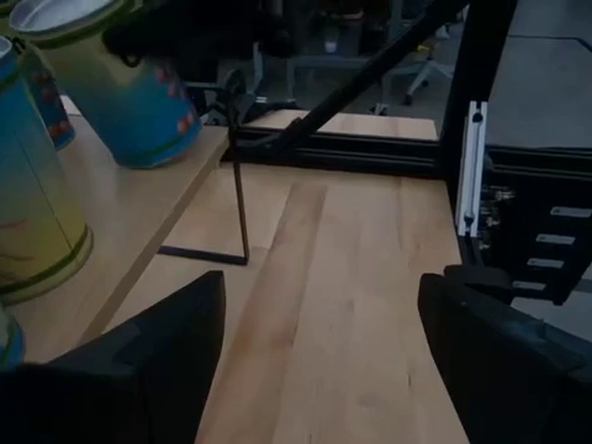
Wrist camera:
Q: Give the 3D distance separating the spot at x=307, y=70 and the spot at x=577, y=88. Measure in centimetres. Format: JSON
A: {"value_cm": 204.5}
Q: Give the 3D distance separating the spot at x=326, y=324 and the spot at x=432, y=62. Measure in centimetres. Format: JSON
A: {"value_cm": 321.9}
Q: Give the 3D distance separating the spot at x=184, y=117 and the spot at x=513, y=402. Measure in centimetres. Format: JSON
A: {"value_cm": 24.5}
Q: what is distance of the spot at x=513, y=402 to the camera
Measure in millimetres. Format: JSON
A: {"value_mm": 70}
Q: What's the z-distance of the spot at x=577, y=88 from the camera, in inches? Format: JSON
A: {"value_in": 118.1}
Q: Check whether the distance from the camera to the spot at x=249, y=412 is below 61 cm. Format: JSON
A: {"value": true}
